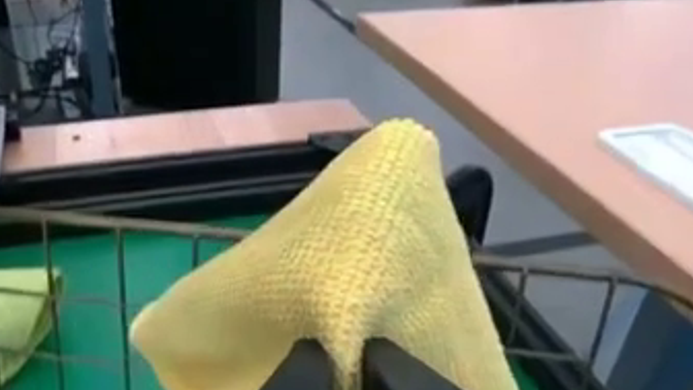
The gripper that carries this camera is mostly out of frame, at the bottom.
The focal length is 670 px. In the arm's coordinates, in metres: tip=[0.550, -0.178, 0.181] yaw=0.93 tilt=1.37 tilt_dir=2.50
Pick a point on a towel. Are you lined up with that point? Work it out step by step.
Towel: at (349, 271)
Going straight down, the gripper lands at: (339, 384)
Offset right in the picture ≈ 0.001 m
Offset up in the picture ≈ 0.007 m
Picture right, in the arm's axes = (cos(yaw), sin(yaw)) = (cos(0.93), sin(0.93)) = (0.598, 0.802)
Picture up, in the arm's axes = (-sin(yaw), cos(yaw)) = (-0.802, 0.598)
Move = offset right · picture right + offset up · picture up = 0.001 · (0.598, 0.802) + 0.007 · (-0.802, 0.598) = (-0.005, 0.005) m
Target = tip + move = (0.550, -0.178) + (-0.005, 0.005) = (0.545, -0.173) m
Distance to move = √((-0.005)² + 0.005²) = 0.007 m
Lined up (within 0.02 m)? 0.007 < 0.02, so yes
